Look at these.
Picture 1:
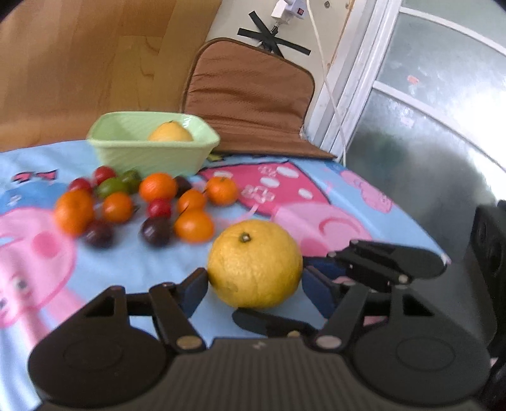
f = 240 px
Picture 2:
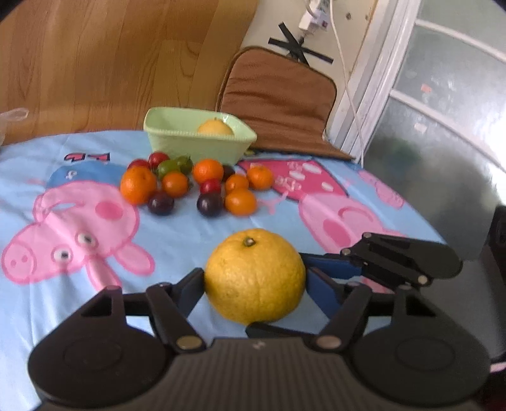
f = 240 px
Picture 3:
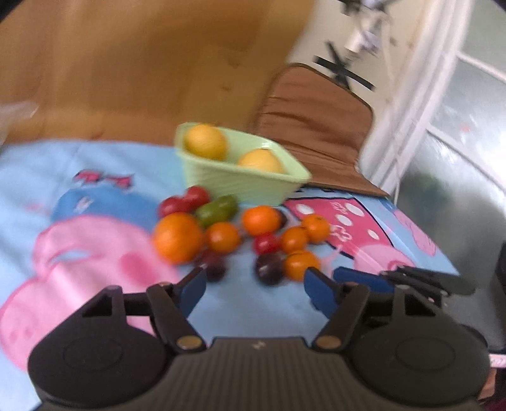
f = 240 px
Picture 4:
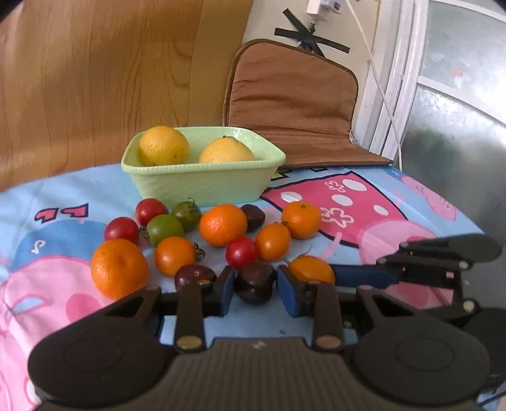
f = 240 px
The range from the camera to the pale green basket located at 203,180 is 213 mm.
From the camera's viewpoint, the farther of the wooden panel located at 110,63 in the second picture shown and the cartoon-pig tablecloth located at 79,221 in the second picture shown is the wooden panel.
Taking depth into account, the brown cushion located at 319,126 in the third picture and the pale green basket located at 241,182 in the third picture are 367 mm apart.
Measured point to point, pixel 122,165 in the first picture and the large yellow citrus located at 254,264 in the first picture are 211 mm apart.
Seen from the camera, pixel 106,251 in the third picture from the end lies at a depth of 170 mm.
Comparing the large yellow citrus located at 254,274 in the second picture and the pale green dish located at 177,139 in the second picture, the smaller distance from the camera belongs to the large yellow citrus.
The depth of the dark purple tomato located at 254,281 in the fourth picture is 142 mm.
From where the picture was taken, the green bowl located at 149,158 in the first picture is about 249 mm away.
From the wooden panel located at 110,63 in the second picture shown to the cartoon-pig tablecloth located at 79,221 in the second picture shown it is 358 mm.
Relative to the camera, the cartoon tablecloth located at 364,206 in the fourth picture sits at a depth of 291 mm.
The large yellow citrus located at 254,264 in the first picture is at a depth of 136 mm.
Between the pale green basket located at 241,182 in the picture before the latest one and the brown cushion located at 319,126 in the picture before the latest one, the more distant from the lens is the brown cushion.
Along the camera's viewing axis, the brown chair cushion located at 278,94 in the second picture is 553 mm out.
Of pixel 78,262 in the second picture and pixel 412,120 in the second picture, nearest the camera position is pixel 78,262 in the second picture.
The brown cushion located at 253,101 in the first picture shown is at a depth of 522 mm.
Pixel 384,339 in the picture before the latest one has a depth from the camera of 54 mm.
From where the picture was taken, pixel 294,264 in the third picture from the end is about 137 mm away.
